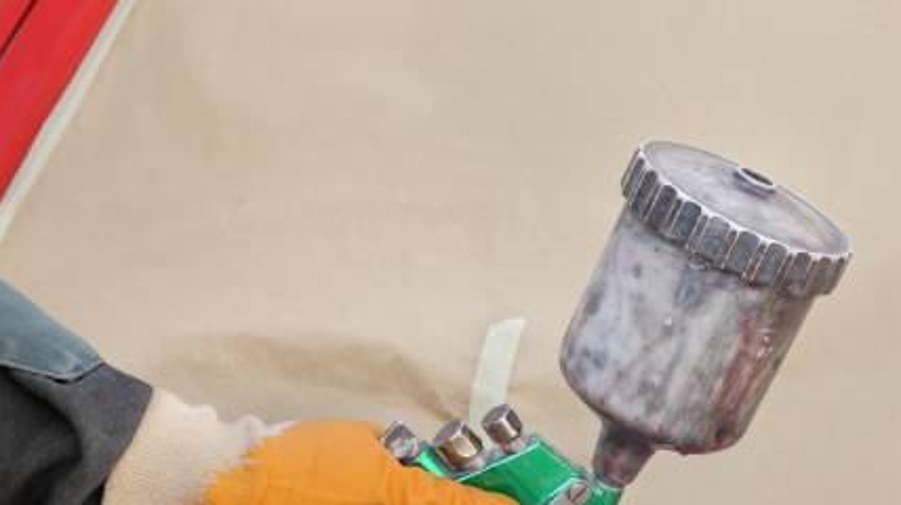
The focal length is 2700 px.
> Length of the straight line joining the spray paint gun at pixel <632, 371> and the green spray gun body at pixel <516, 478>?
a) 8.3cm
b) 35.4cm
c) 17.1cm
a)
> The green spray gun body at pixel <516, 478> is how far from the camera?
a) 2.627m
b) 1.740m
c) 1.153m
c)
